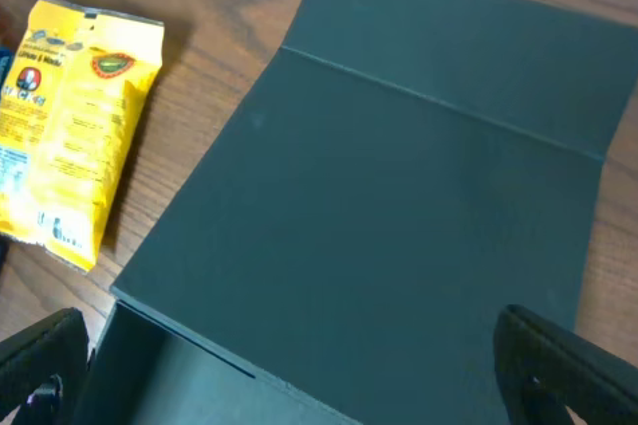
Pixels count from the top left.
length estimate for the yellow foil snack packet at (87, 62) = 169 mm
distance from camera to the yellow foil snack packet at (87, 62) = 289 mm
